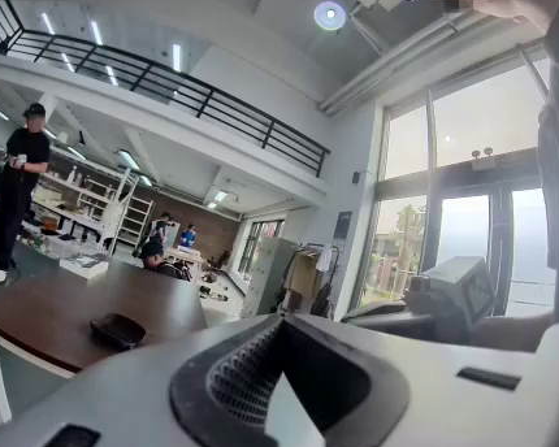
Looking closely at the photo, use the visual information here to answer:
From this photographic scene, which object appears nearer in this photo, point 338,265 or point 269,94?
point 338,265

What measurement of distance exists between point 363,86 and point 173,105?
354.7cm

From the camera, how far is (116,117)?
224.0cm

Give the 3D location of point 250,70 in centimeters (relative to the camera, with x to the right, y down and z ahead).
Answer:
(-61.8, -320.9, 343.0)

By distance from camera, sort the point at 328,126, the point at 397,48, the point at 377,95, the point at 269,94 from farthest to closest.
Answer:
1. the point at 328,126
2. the point at 269,94
3. the point at 377,95
4. the point at 397,48

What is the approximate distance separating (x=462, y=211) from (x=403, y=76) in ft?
8.388

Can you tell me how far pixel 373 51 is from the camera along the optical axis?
114.07 inches

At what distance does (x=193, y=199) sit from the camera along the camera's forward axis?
6.276 m

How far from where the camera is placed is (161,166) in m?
4.769

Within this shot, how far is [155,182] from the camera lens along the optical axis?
5.776 m

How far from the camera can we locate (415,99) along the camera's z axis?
8.819ft

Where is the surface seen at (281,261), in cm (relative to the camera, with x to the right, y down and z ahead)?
(3.9, 75.6, 379.5)

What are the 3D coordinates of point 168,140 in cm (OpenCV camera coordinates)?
(-174.1, -128.4, 266.8)

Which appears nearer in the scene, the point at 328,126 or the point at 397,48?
the point at 397,48

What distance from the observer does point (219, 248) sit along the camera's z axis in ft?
21.720

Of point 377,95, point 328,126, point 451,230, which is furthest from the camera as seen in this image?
point 328,126

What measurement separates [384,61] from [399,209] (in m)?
2.591

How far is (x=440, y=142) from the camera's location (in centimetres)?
218.5

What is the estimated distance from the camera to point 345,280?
2596mm

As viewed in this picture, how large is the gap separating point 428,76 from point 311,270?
375.5 centimetres

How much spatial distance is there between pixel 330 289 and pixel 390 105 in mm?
3558

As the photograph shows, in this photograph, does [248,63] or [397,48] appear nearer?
[397,48]

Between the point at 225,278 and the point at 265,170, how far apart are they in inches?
173.50
